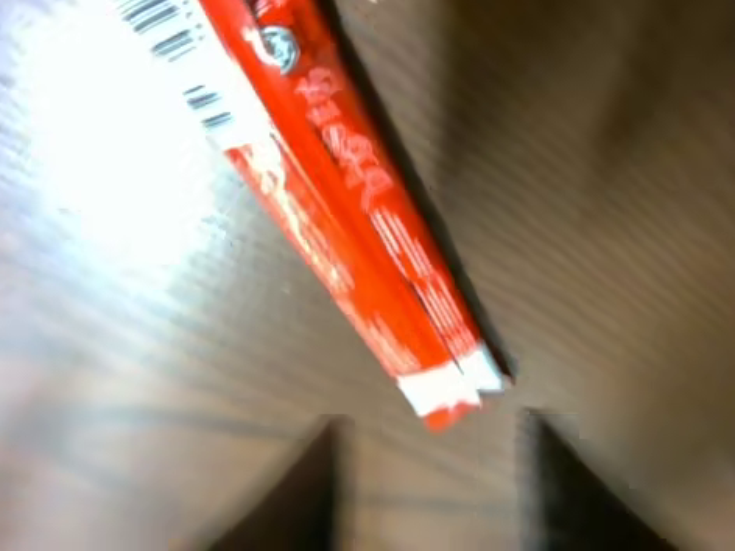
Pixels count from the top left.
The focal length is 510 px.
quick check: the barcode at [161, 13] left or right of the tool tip Left.
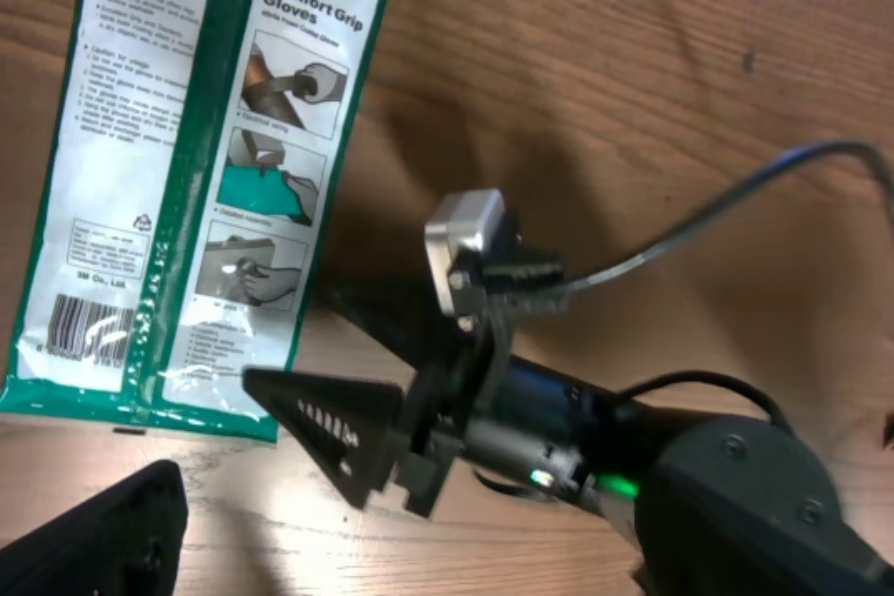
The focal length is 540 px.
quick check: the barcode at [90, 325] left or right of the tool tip Left.
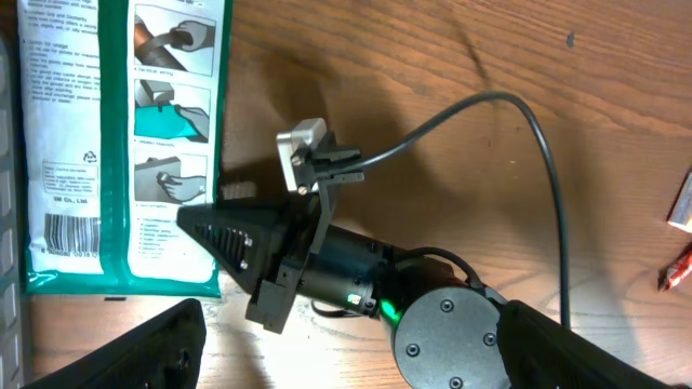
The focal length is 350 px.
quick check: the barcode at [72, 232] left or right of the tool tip Left.
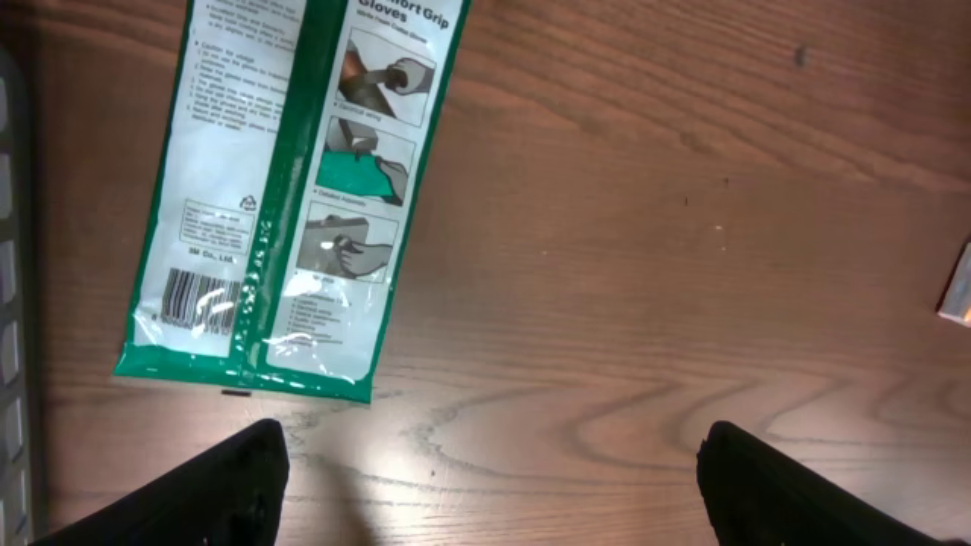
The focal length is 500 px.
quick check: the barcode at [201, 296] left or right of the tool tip Left.
